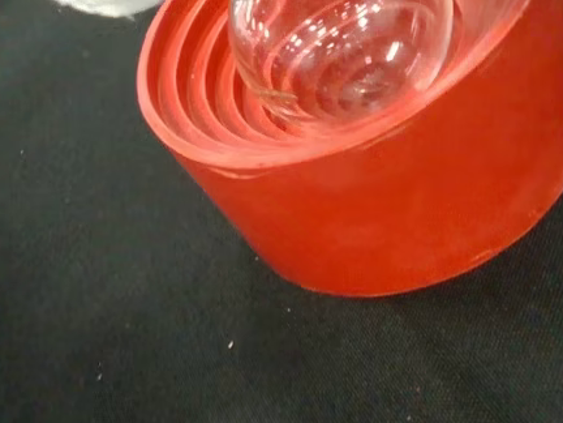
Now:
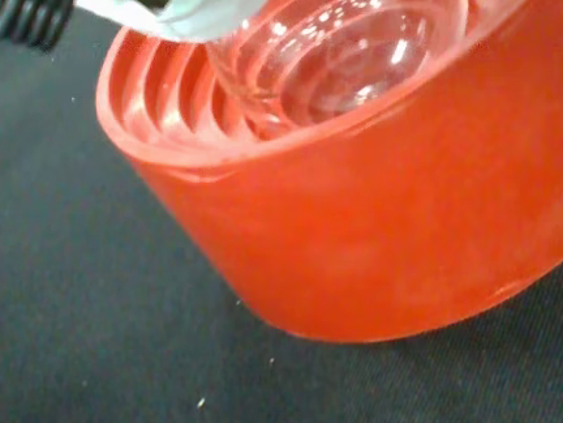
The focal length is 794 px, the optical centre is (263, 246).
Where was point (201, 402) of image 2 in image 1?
[230, 344]
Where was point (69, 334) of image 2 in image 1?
[108, 282]
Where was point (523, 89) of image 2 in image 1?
[499, 107]
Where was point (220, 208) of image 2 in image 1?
[253, 197]
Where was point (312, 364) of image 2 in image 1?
[322, 314]
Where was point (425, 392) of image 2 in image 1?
[415, 338]
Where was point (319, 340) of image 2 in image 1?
[328, 293]
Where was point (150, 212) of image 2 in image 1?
[171, 171]
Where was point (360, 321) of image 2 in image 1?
[363, 281]
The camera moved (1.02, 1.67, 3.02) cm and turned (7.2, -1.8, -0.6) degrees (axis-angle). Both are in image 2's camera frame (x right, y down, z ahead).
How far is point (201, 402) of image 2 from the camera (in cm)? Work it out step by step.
Same point in image 1: (230, 344)
Lens distortion: small
With the camera's turn undone = (230, 344) rotated by (-7.2, 1.8, 0.6) degrees = (253, 447)
Parallax in x = 253 − 201 = 52 px
Pixels from centre = 253 − 263 = -10 px
Depth = (focal length × move right − pixels from centre × move ahead) / parallax = (794 × 1.02 − (-10) × 3.02) / 52 = (809.88 − (-30.2)) / 52 = 840.08 / 52 = 16.2 cm
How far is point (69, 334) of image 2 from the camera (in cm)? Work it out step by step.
Same point in image 1: (108, 282)
Lens distortion: small
With the camera's turn undone = (108, 282) rotated by (-7.2, 1.8, 0.6) degrees = (131, 381)
Parallax in x = 131 − 69 = 62 px
Pixels from centre = 131 − 263 = -132 px
Depth = (focal length × move right − pixels from centre × move ahead) / parallax = (794 × 1.02 − (-132) × 3.02) / 62 = (809.88 − (-398.64)) / 62 = 1208.52 / 62 = 19.5 cm
